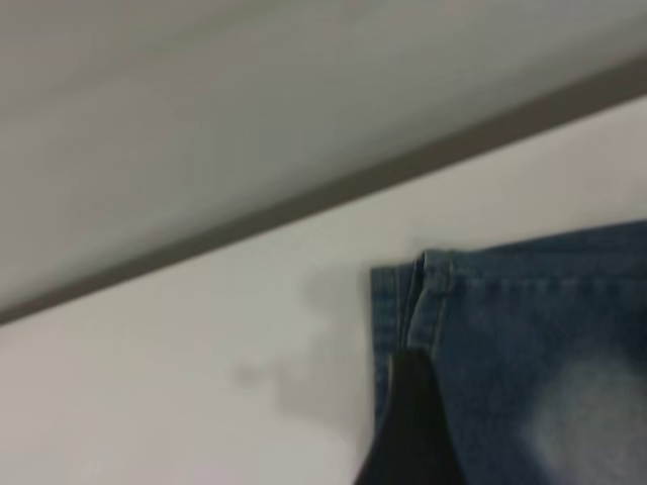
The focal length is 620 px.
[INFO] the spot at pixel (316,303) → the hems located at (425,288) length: 7 cm
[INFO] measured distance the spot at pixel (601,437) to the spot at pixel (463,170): 17 cm
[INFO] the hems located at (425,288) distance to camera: 38 cm
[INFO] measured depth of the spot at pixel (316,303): 39 cm
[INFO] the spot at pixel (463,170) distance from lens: 39 cm
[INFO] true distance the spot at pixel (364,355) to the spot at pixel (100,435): 17 cm
